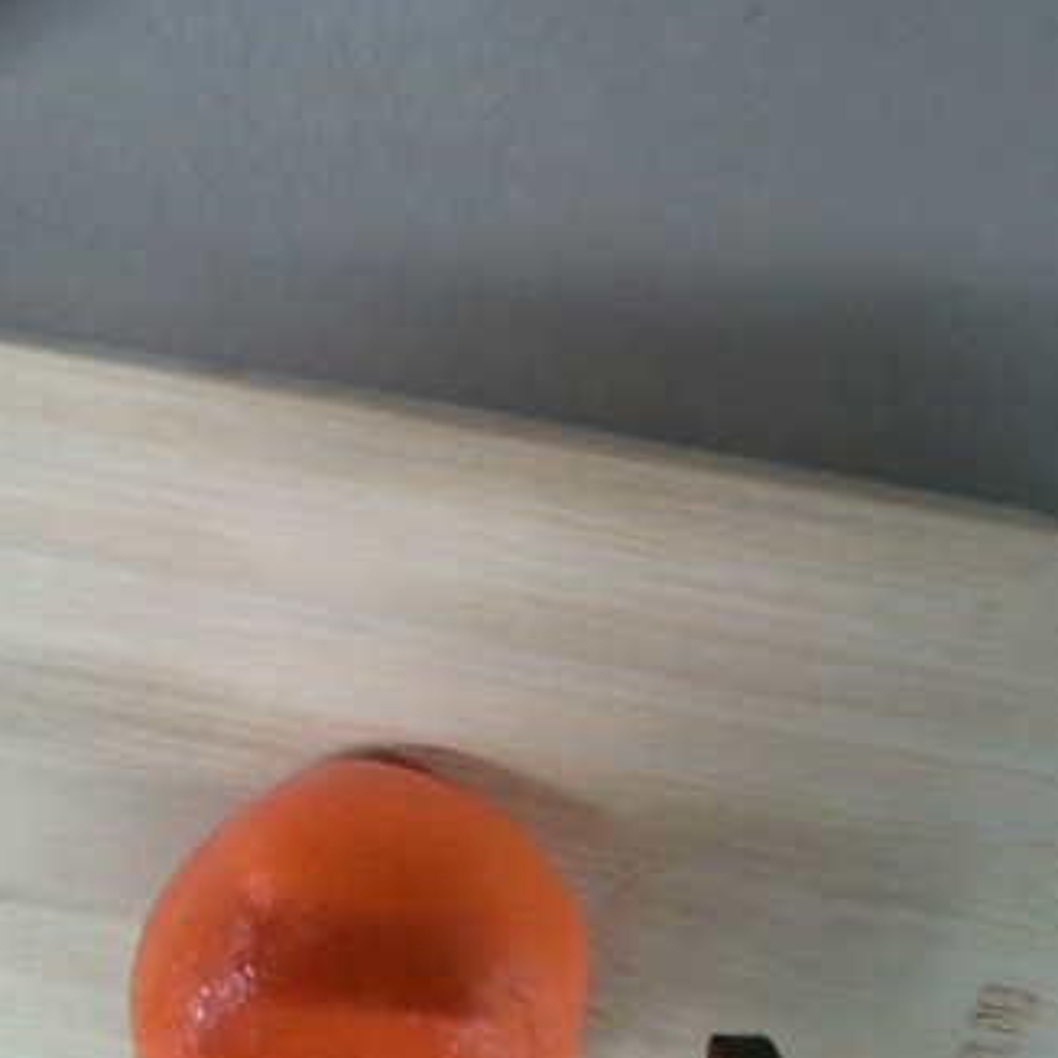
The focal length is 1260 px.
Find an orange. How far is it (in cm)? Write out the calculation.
Position in the image: (358, 968)
Edge pixels: (138, 954), (579, 1034)
Size in pixels = √((579 - 138)² + (1034 - 954)²) = 448 px
Real size ≈ 7.1 cm
Distance = focal length × real size / size in pixels = 1260 × 7.1 / 448 = 20.0 cm
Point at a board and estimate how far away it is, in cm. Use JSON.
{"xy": [884, 774], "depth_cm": 21.9}
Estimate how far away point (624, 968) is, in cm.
23.8
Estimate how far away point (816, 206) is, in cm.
20.2
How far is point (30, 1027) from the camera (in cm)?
25.7
